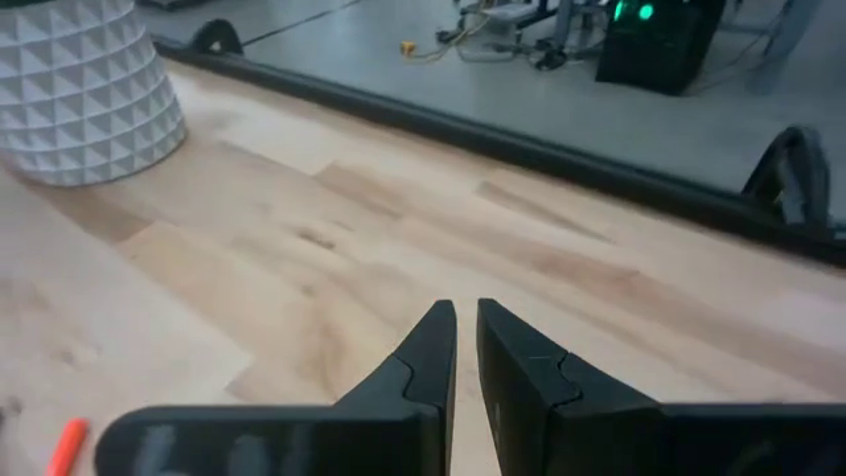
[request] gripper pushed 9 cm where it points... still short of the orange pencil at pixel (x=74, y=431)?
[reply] No.
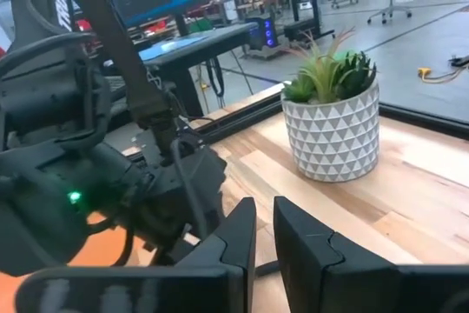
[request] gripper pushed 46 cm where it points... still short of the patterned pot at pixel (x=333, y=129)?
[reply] No.
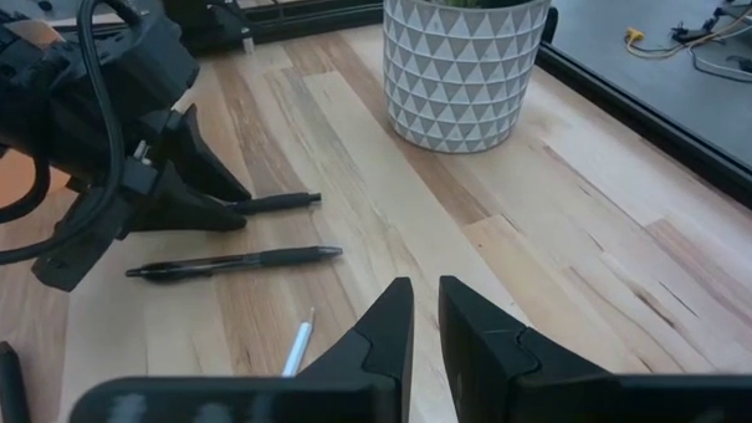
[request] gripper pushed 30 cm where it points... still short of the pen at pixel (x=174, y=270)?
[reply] No.
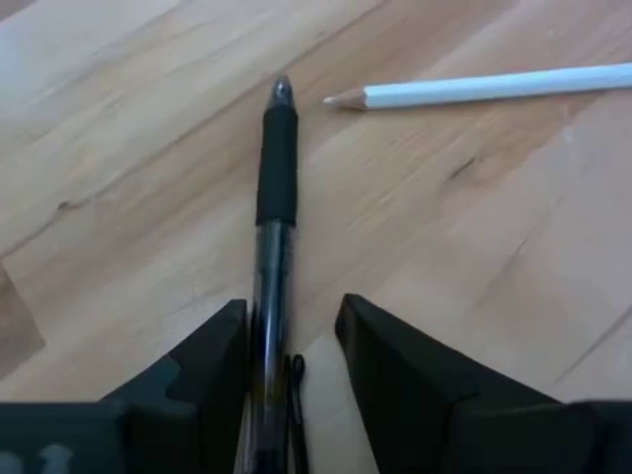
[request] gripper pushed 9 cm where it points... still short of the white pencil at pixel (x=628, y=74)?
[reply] No.
